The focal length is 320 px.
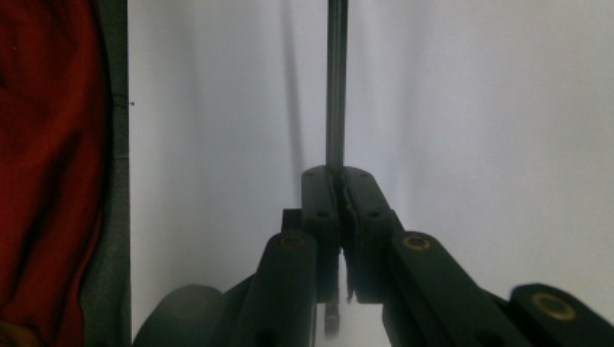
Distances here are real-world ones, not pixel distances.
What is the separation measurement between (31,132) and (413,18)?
9.39 inches

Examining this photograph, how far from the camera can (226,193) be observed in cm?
16.5

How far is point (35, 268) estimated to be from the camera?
214mm

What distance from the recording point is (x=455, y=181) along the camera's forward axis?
160 millimetres

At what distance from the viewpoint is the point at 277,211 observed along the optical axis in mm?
163

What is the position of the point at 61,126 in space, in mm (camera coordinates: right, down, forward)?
(-158, -30, 202)

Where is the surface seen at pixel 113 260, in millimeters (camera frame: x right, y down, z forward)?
(-140, 64, 228)

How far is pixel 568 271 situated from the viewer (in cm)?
15.6

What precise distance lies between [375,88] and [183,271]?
0.139 meters

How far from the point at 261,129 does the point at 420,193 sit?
0.088 metres

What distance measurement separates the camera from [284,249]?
0.067 meters

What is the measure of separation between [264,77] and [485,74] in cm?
11.4

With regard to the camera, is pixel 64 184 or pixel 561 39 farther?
pixel 64 184

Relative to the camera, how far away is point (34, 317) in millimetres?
224

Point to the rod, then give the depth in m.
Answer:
[336,87], 0.087 m

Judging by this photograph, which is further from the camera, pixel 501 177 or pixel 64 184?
pixel 64 184

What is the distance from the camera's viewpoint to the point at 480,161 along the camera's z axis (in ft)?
0.523
